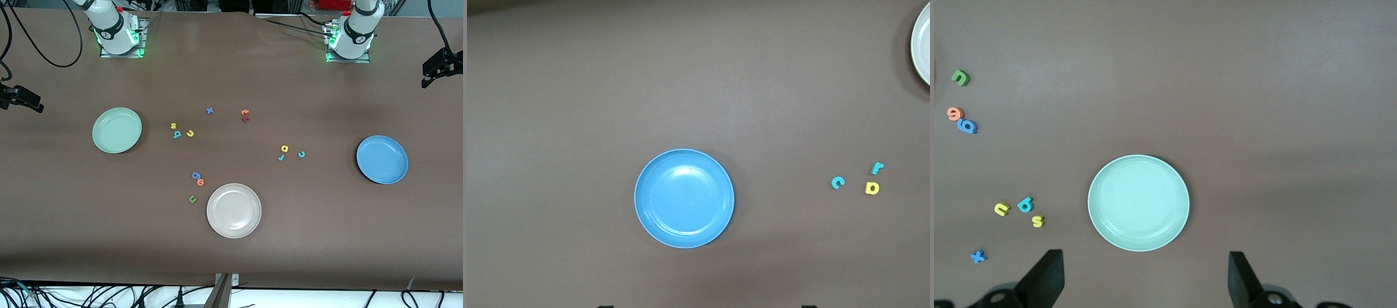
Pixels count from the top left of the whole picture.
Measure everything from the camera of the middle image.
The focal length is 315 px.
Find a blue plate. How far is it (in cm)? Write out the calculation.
Location: (683, 197)
Opposite edges: (634, 198), (734, 198)
Size in the image = 734 - 634 = 100 px
Physical size ≈ 20.1 cm
Distance from the camera = focal length · physical size / size in the image = 315 · 20.1 / 100 = 63.3 cm
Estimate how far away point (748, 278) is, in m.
0.659
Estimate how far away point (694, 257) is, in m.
0.657
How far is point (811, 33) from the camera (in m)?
0.606
